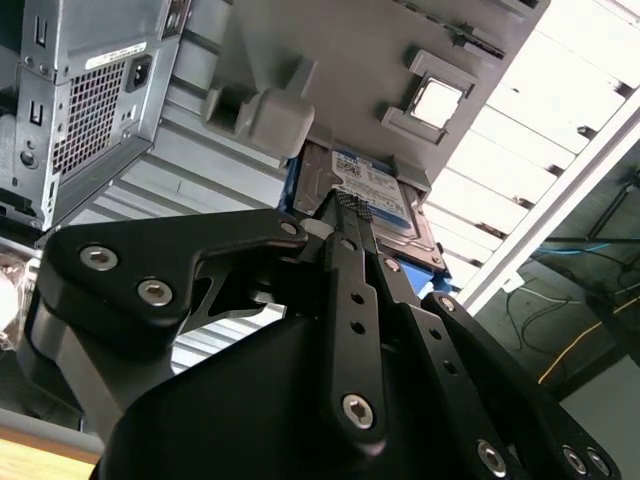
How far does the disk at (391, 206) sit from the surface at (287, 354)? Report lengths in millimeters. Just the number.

219

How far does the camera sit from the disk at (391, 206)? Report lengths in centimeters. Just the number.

28.3

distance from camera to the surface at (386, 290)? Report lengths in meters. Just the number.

0.112

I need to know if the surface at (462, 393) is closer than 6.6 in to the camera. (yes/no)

yes

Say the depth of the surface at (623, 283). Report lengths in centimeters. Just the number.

139.7

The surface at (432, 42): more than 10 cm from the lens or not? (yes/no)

yes

